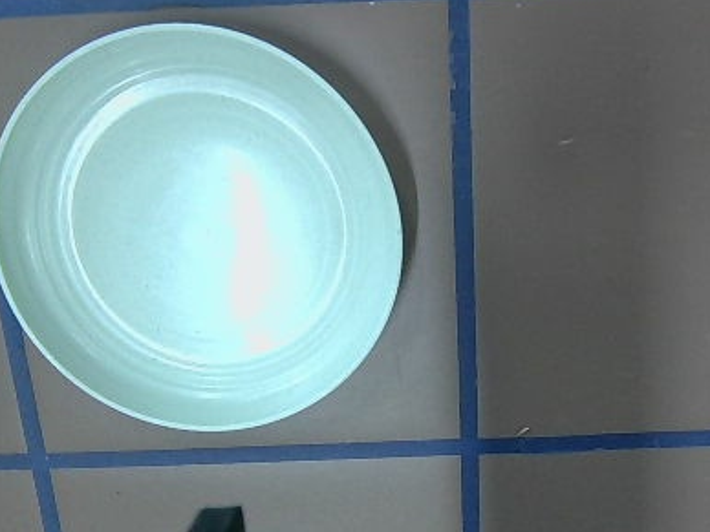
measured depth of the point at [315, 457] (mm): 473
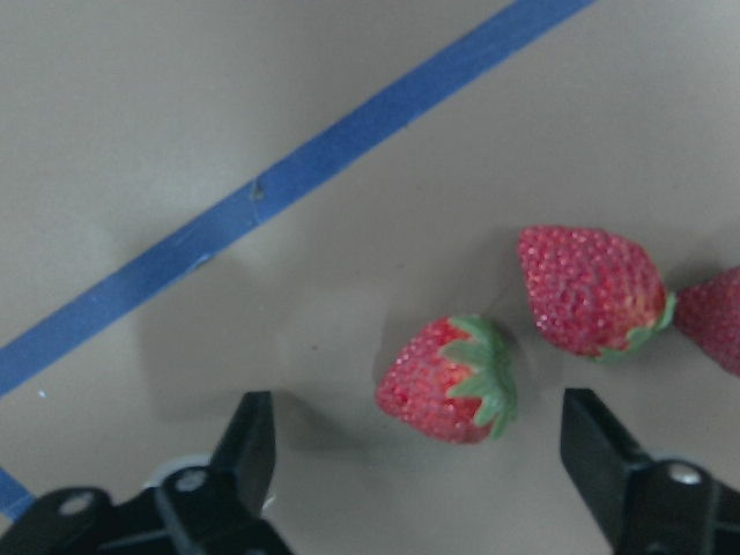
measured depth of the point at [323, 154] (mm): 127
